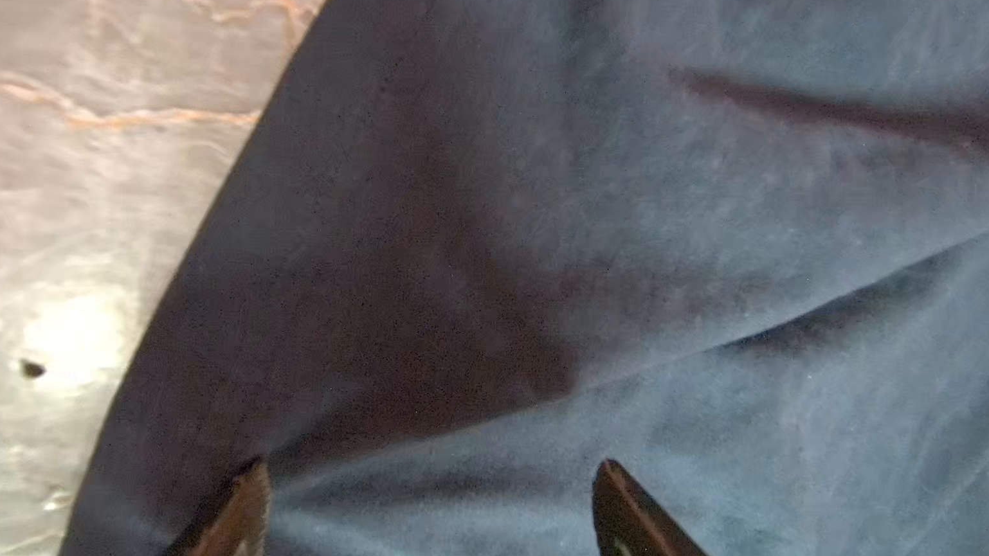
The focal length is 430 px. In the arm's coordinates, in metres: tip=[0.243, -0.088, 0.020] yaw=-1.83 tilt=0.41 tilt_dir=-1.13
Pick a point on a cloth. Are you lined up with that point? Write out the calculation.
Cloth: pixel (509, 128)
Where the gripper would land: (409, 451)
Error right in the image ≈ 0.023 m
Error up in the image ≈ 0.071 m
Image right, in the arm's axes = (cos(yaw), sin(yaw)) = (cos(-1.83), sin(-1.83)) = (-0.256, -0.967)
Image up, in the arm's axes = (-sin(yaw), cos(yaw)) = (0.967, -0.256)
Move = error right × image right + error up × image up = 0.023 × (-0.256, -0.967) + 0.071 × (0.967, -0.256) = (0.063, -0.040) m
Target = tip + move = (0.243, -0.088) + (0.063, -0.040) = (0.306, -0.128) m
Distance to move = √(0.063² + (-0.040)²) = 0.075 m
Lined up (within 0.02 m)? 0.075 ≥ 0.02, so no
